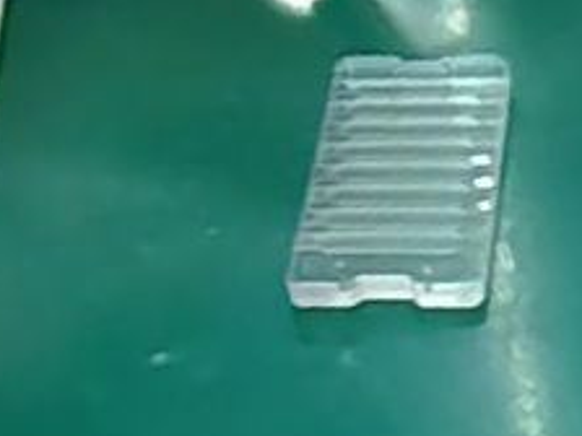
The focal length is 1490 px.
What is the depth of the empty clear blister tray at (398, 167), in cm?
54.2
